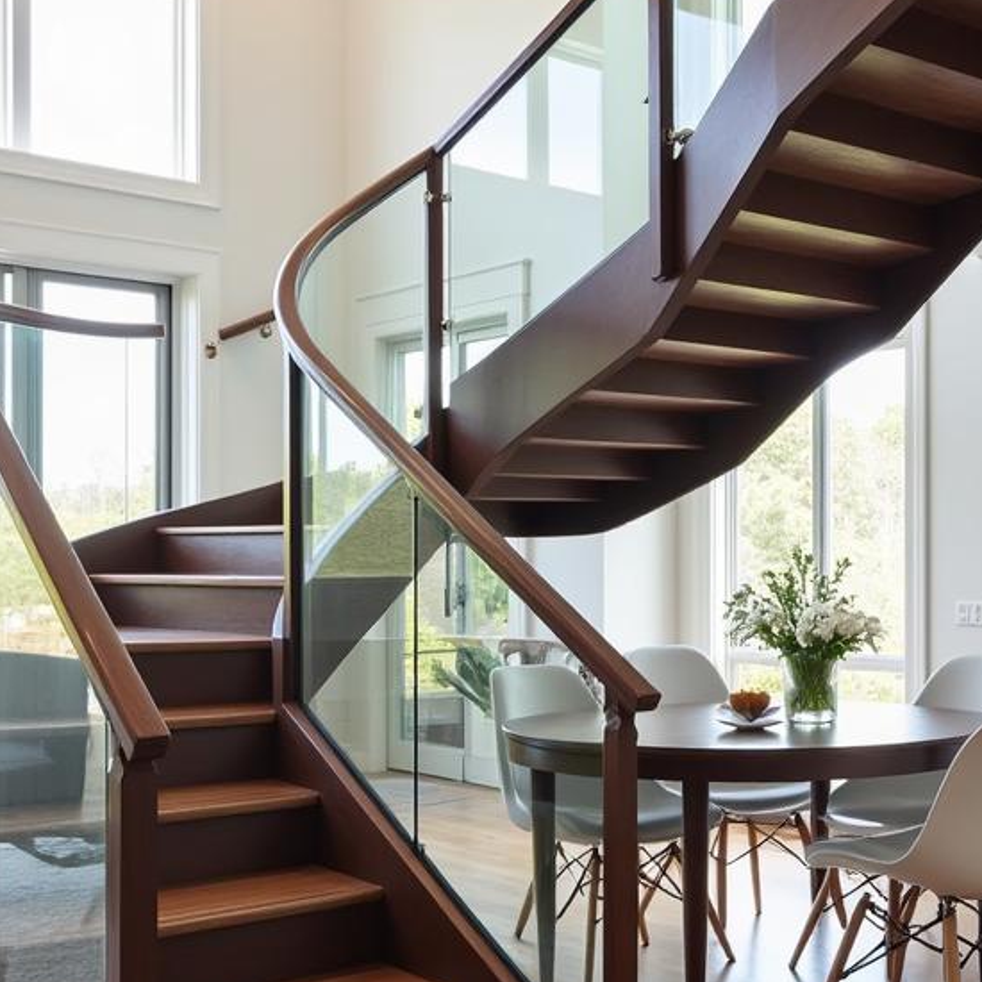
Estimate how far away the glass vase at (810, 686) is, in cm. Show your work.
Edge pixels: (809, 654), (809, 729)
True size: about 21.8 cm
Size in pixels = 729 - 654 = 75 px
Focal length: about 1420 px
Distance = focal length * true size / size in pixels = 1420 * 21.8 / 75 = 412.7 cm
